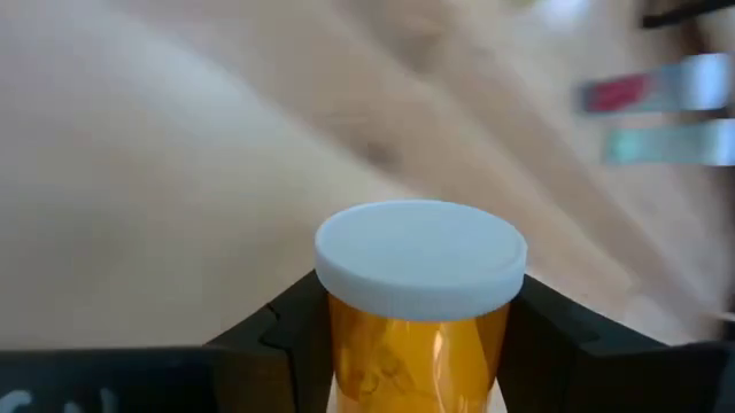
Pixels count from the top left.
i need the depth for the orange bottle near [419, 301]
In cm, please. Number only.
=> 6.7
What's the z-distance of pixel [552, 61] from the camera? In cm, please. Number only.
=> 20.7
Depth to pixel [139, 207], please. In cm, please. Number only.
=> 10.4
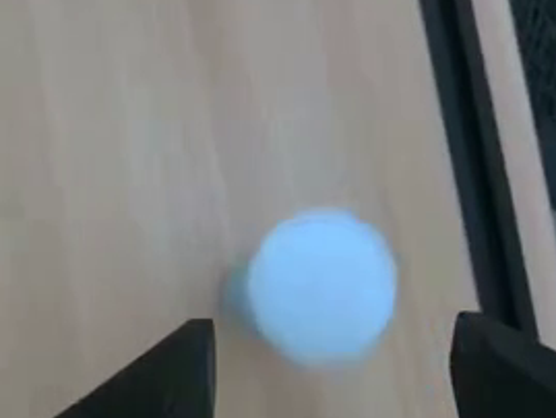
i need the depth for pixel [385, 152]
In cm, please. Number only.
=> 18.7
What's the z-distance of pixel [424, 261] from the camera? In cm, please. Number only.
=> 18.5
Depth to pixel [490, 228], please. In cm, please. Number only.
=> 21.8
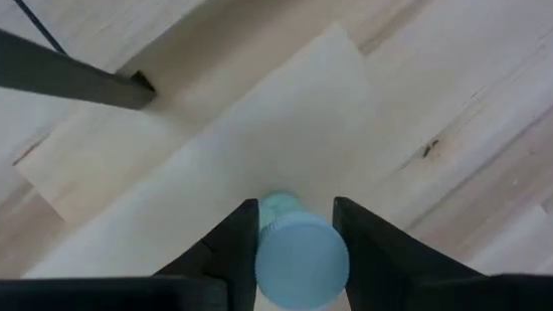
i need the depth for the teal bottle near [300, 260]
In cm, please. Number only.
=> 8.6
What's the z-distance of pixel [153, 59] from the camera? In cm, please. Number only.
=> 13.7
Depth to pixel [125, 2], please. In cm, please. Number only.
=> 9.2
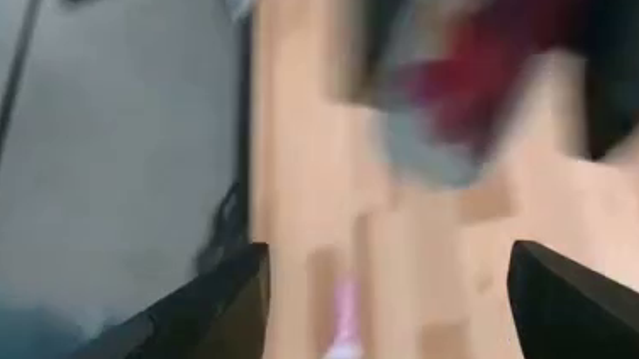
i need the depth for the pink bottle near [343, 325]
In cm, please. Number only.
=> 43.6
What's the z-distance of pixel [568, 175] from the camera? In cm, please. Number only.
=> 42.1
Depth to pixel [483, 344], please. In cm, please. Number only.
=> 39.8
